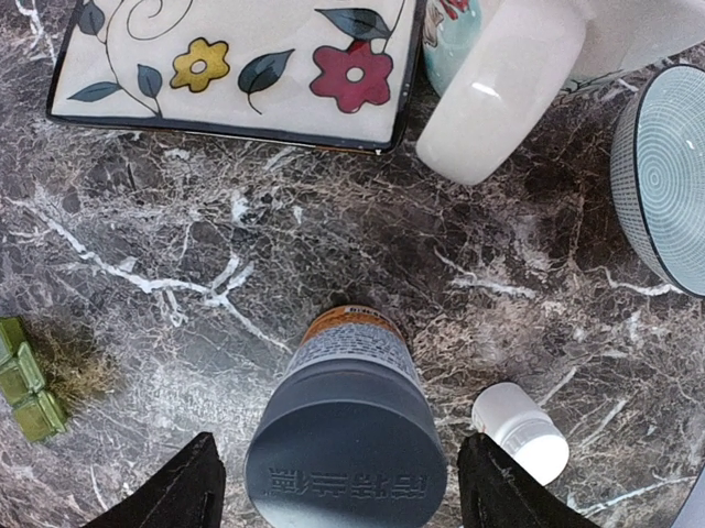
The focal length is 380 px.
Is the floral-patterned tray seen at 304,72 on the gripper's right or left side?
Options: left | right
left
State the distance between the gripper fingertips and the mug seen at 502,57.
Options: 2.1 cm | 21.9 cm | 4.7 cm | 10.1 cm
10.1 cm
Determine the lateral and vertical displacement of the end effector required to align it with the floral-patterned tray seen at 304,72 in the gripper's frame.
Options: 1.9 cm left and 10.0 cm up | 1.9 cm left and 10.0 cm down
1.9 cm left and 10.0 cm up
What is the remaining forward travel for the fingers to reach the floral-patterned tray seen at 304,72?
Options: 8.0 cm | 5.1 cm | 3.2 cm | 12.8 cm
12.8 cm
